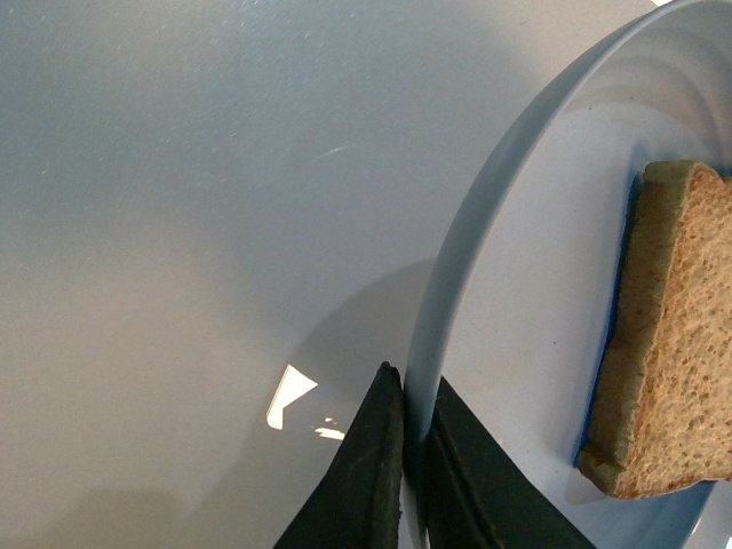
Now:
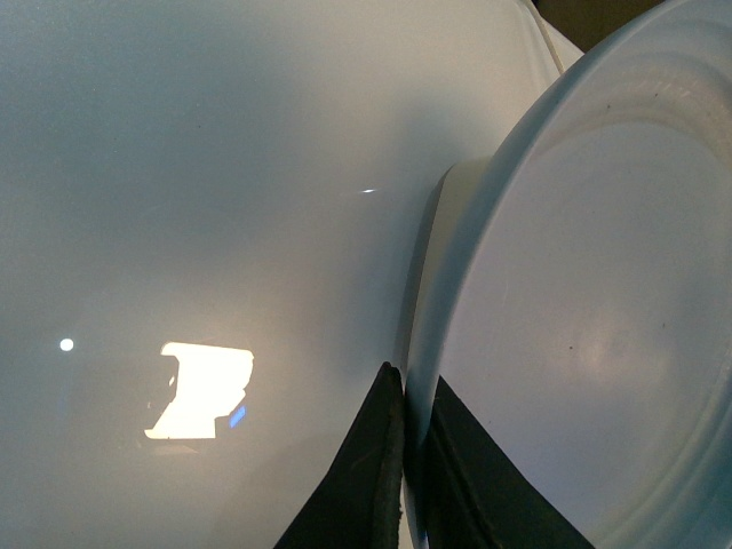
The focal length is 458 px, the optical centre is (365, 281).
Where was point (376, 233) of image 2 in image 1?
out of view
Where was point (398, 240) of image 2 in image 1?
out of view
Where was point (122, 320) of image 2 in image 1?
hidden
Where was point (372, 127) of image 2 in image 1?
out of view
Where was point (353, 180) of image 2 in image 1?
out of view
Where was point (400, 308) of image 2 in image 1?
out of view
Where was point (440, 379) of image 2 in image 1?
on the gripper
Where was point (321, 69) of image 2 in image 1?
out of view
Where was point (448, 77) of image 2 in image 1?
out of view
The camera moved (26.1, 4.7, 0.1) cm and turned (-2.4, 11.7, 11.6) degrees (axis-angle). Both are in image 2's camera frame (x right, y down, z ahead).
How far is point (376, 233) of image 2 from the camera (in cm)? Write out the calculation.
Match in image 1: out of view, so can't triangulate
Depth by eye ≈ 42.2 cm
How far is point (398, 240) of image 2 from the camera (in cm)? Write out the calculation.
Match in image 1: out of view, so can't triangulate
Depth by eye ≈ 43.6 cm
